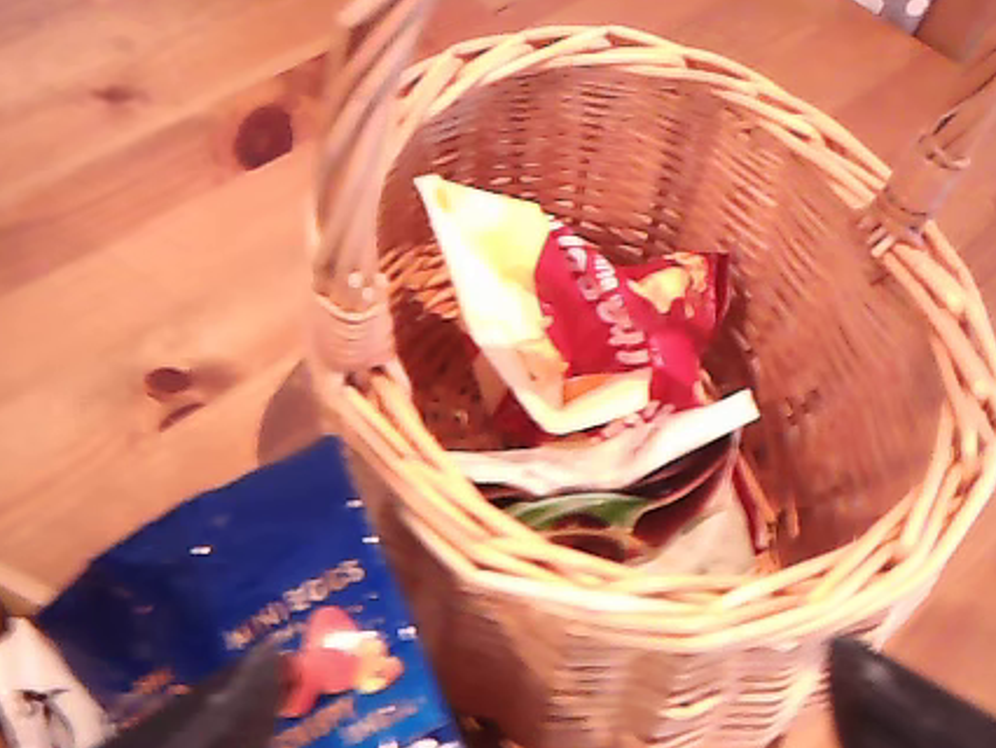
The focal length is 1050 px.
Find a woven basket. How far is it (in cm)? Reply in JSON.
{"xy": [651, 141], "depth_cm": 36.0}
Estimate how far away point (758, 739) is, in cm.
30.2
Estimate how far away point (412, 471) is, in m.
0.248
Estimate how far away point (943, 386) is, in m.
0.276
